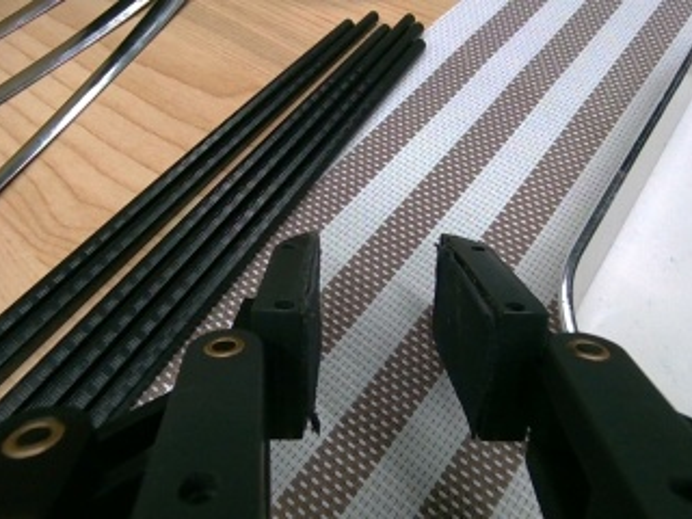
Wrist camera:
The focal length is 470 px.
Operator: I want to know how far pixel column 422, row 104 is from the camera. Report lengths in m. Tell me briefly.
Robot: Pixel column 422, row 104 lies at roughly 0.149 m from the camera.
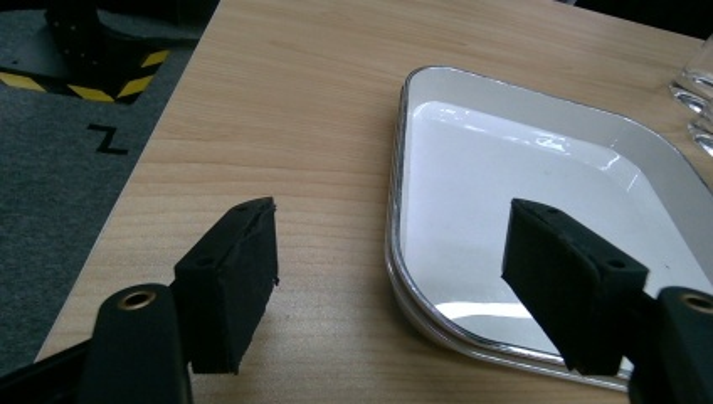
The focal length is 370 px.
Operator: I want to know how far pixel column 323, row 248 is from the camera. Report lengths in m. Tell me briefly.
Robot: Pixel column 323, row 248 lies at roughly 0.133 m from the camera.
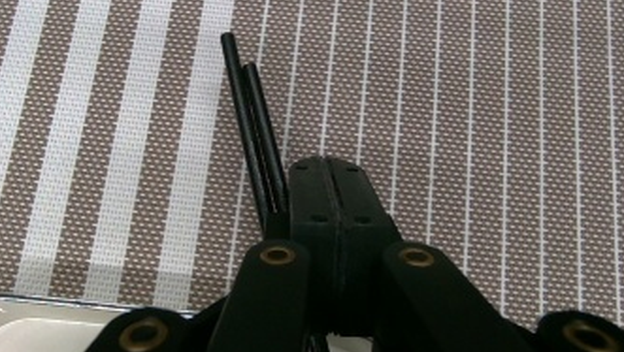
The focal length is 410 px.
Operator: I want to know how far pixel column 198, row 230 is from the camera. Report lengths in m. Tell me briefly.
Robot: Pixel column 198, row 230 lies at roughly 0.133 m from the camera.
